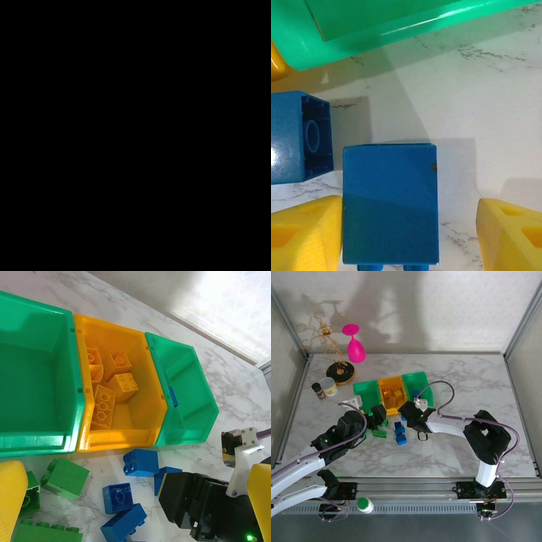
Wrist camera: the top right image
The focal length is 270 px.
In the end effector frame, the vertical misalignment between the approach axis and the upright blue lego at (389,209) is 0.005 m up.
The side-to-side move that centers the gripper on the upright blue lego at (389,209) is 0.007 m to the left.
